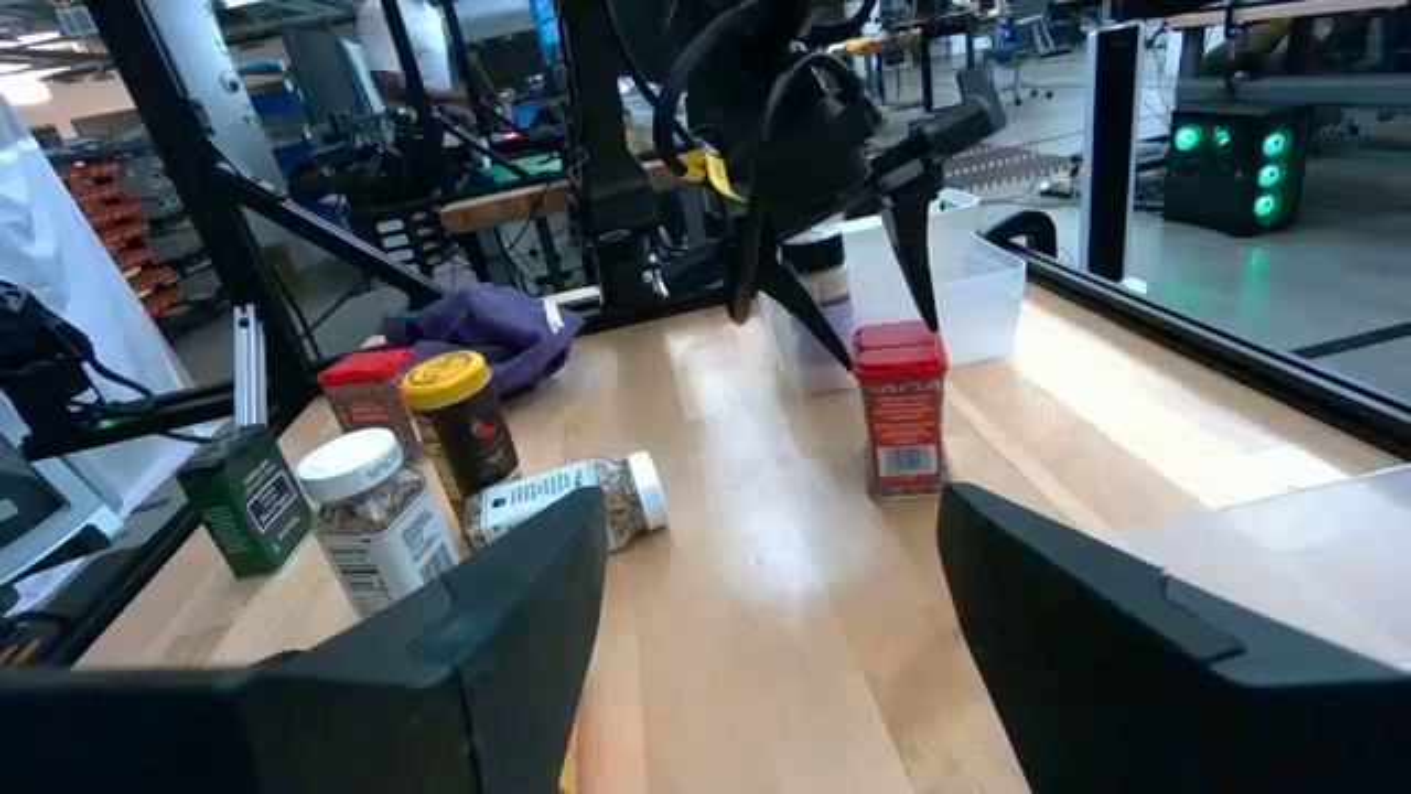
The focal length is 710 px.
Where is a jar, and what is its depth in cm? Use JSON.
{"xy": [380, 521], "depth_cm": 33.6}
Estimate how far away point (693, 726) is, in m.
0.29
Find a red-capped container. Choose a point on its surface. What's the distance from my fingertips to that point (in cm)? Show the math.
Where the fingertips would meet: at (775, 511), depth ≈ 10.9 cm
Red-capped container: at (898, 353), depth ≈ 38.2 cm
Ahead = object depth - fingertip depth = 38.2 - 10.9 = 27.3 cm
Right of the fingertips ≈ 9.3 cm
Down from the fingertips ≈ -3.8 cm
Straight-line distance = sqrt(ahead^2 + right^2 + down^2) = sqrt(27.3^2 + 9.3^2 + (-3.8)^2) = 29.1 cm
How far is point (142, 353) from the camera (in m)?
3.21
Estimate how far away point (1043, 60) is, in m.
4.65
